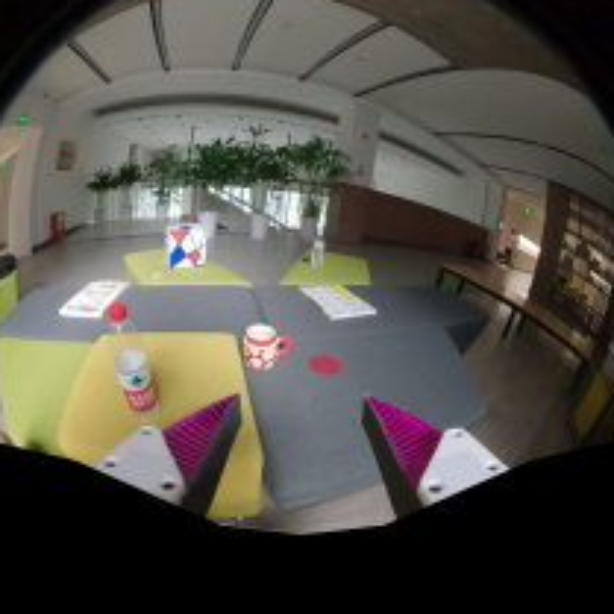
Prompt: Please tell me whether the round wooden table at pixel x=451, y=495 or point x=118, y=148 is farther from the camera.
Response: round wooden table not found

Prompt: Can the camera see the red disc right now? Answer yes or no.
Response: yes

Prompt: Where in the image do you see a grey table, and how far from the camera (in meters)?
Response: x=327, y=401, 0.584 metres

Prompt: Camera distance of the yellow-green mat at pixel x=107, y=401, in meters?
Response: 0.385

